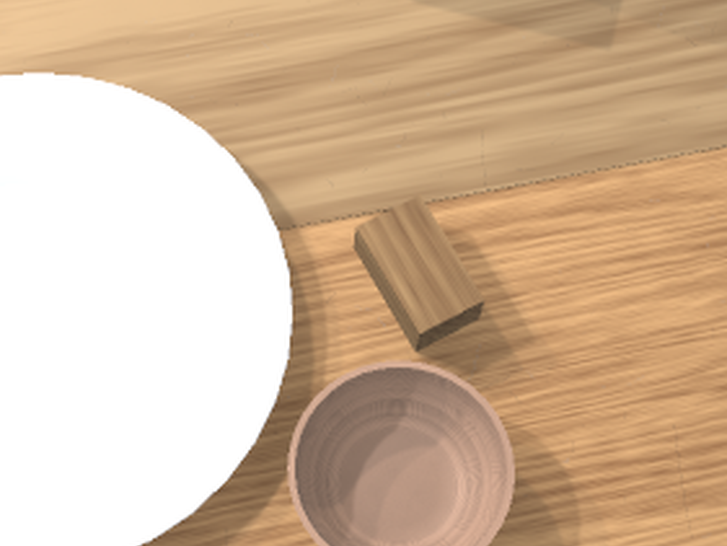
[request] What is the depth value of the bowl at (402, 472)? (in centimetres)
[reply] 88.3 centimeters.
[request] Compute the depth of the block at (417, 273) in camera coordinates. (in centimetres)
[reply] 89.3 centimeters.
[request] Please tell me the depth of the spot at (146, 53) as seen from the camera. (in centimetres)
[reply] 95.4 centimeters.
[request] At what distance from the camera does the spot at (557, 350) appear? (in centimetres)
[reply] 91.1 centimeters.
